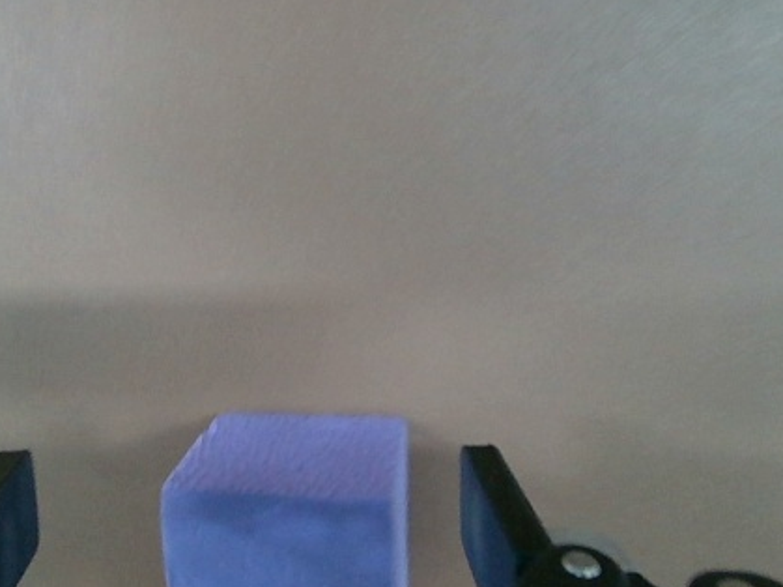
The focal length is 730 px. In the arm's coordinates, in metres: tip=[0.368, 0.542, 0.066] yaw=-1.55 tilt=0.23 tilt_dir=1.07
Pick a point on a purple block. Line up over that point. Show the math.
Purple block: at (290, 524)
Spot straight below the gripper: (303, 382)
Error right in the picture ≈ 0.007 m
Error up in the picture ≈ -0.019 m
Picture right, in the arm's axes = (cos(yaw), sin(yaw)) = (cos(-1.55), sin(-1.55)) = (0.021, -1.000)
Picture up, in the arm's axes = (-sin(yaw), cos(yaw)) = (1.000, 0.021)
Move = error right × picture right + error up × picture up = 0.007 × (0.021, -1.000) + (-0.019) × (1.000, 0.021) = (-0.019, -0.007) m
Goal = tip + move = (0.368, 0.542) + (-0.019, -0.007) = (0.349, 0.535) m
Length of the move = √((-0.019)² + (-0.007)²) = 0.02025 m
Lined up before the move (within 0.02 m)? 0.02025 ≥ 0.02, so no
